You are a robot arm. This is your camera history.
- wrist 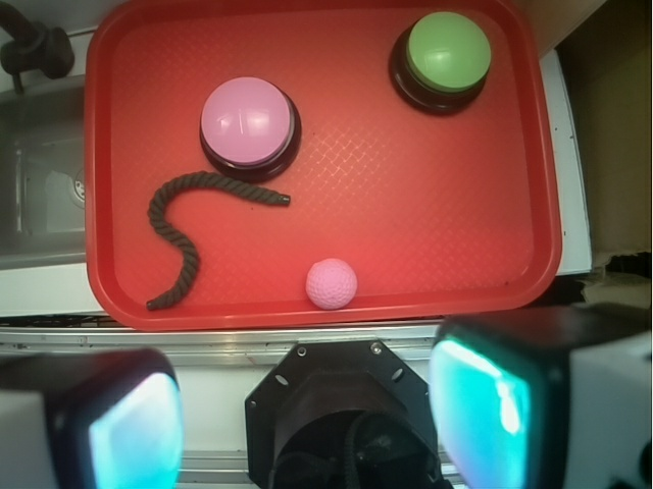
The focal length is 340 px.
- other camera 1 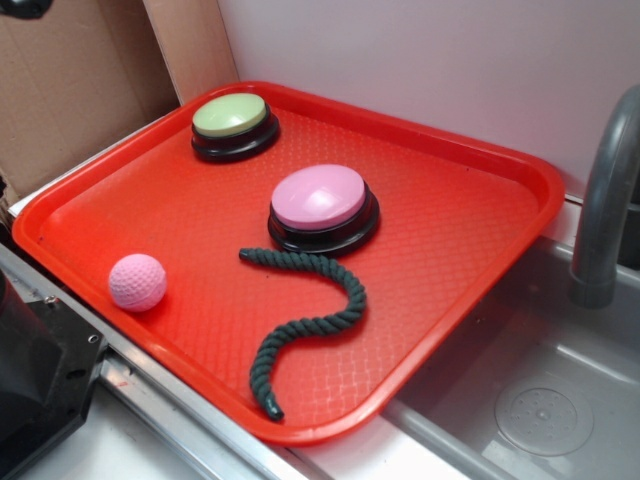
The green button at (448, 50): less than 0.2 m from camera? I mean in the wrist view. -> No
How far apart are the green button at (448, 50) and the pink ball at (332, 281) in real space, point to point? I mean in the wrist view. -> 0.216 m
